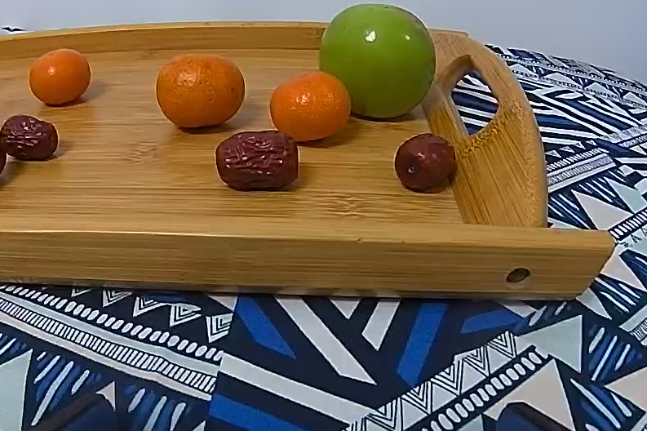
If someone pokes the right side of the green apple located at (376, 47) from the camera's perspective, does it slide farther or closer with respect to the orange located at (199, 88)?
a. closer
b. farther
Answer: a. closer
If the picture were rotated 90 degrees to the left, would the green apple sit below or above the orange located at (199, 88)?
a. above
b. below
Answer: a. above
